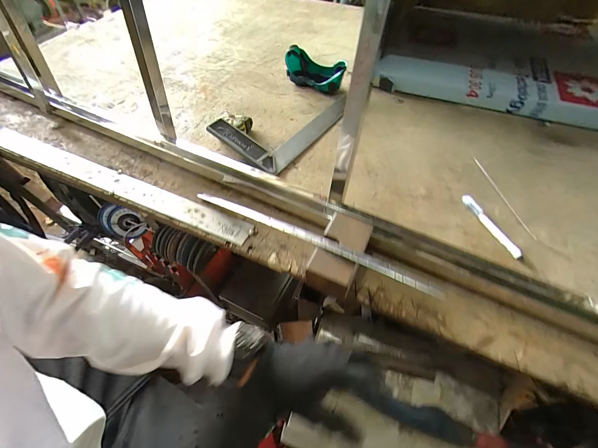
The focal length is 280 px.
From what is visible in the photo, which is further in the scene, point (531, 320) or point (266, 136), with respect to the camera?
point (266, 136)

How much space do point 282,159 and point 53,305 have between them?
0.44 meters

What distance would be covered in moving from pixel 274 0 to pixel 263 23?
28.7 cm

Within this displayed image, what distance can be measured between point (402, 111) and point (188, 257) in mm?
638

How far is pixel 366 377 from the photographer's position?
1.060ft

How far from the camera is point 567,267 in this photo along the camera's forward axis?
1.466 feet

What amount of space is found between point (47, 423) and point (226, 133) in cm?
51.9

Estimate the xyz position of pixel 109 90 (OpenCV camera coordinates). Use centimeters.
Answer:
(-53.2, -37.6, 77.5)

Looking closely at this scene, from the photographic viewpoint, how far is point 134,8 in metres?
0.43

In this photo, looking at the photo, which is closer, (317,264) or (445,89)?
(317,264)

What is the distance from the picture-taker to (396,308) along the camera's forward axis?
406 mm

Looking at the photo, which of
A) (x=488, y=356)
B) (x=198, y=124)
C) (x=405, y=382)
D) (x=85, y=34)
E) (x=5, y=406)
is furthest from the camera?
(x=85, y=34)

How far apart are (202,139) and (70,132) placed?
0.32 meters

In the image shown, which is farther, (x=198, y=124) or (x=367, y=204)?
(x=198, y=124)

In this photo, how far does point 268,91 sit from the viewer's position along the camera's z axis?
75.6 centimetres

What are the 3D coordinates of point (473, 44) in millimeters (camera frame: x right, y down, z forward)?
(644, -665, 1017)

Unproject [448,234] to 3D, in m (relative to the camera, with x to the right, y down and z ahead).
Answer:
(0.263, 0.018, 0.485)

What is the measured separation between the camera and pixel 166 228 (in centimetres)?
62.7

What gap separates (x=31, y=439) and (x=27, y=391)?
42mm

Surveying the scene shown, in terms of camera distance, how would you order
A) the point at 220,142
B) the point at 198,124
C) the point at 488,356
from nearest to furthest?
the point at 488,356
the point at 220,142
the point at 198,124

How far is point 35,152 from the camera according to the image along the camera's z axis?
0.61m

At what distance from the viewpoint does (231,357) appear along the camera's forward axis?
309mm

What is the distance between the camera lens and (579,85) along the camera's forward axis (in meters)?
0.71
